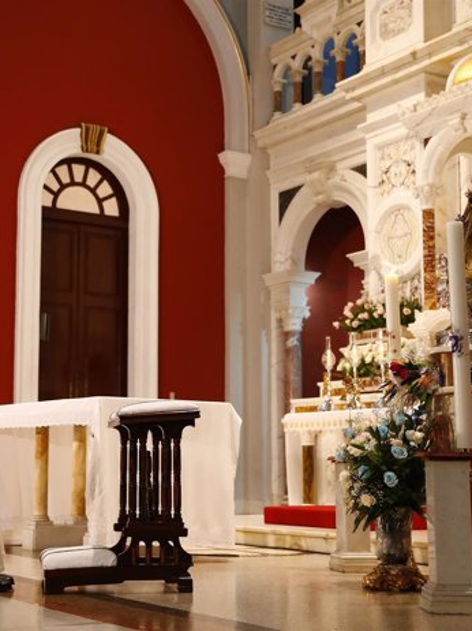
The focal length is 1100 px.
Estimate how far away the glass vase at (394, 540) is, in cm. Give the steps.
Opposite edges: (394, 509), (397, 565)
Actual span ≈ 25.0 cm
Span in pixels = sqrt((397 - 394)^2 + (565 - 509)^2) = 56 px
Distance from the camera = focal length * actual span / span in pixels = 1100 * 25.0 / 56 = 491.1 cm
